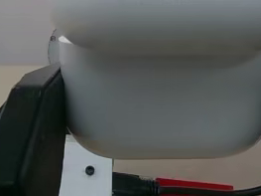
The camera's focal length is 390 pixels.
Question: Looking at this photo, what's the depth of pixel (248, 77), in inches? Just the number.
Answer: 3.3

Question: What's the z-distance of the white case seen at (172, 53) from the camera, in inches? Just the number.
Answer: 3.1

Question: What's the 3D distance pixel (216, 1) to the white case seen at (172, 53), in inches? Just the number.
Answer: 0.6

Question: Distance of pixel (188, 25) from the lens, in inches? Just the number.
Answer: 2.8

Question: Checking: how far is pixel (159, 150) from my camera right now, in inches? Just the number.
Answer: 3.7

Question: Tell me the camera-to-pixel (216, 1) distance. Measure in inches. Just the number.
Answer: 2.7

